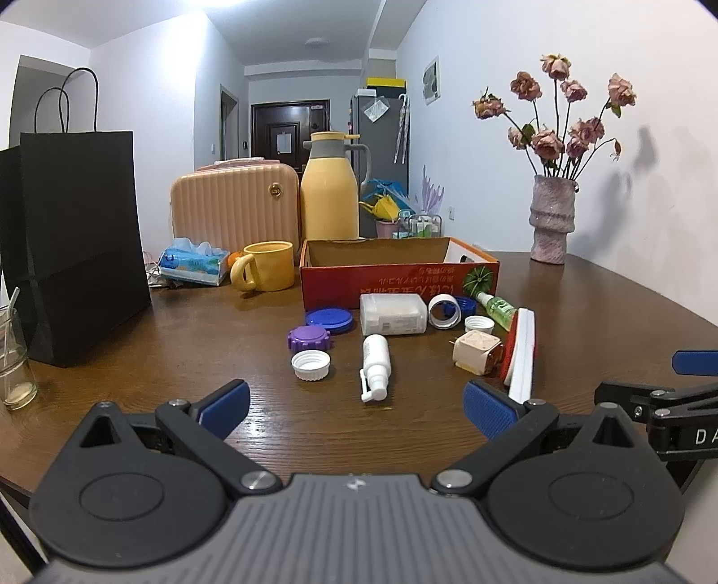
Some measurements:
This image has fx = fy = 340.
How much is the width of the white bottle at (x=375, y=373) in inches?
Approximately 1 inch.
What's the distance to the cardboard box at (x=337, y=270) from the camera position in inches?
Close to 20 inches.
depth from camera for the yellow mug
Use inches.
About 23 inches from the camera.
Say how far the vase at (x=554, y=195) is from the yellow mug at (x=270, y=260). Use inches.
Straight line: 28 inches.
